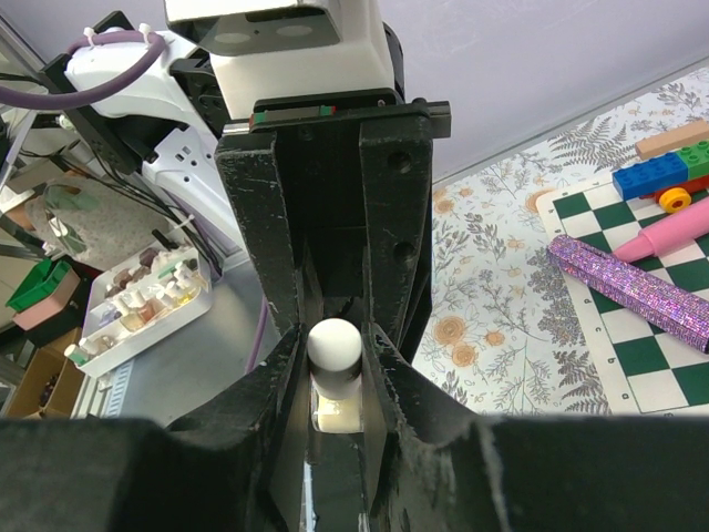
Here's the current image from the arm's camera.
- Please tell me the depth of pixel (36, 372) as seen from the camera. Roughly is fine.
- around 211 centimeters
- What distance separates pixel (373, 258) from pixel (489, 214)? Roughly is fine.
- around 54 centimeters
- From the camera, how far is pixel (59, 75)? Roughly is fine.
- around 39 centimeters
- Give me the range from the camera to pixel (373, 258). Roughly is fine.
- around 17 centimeters
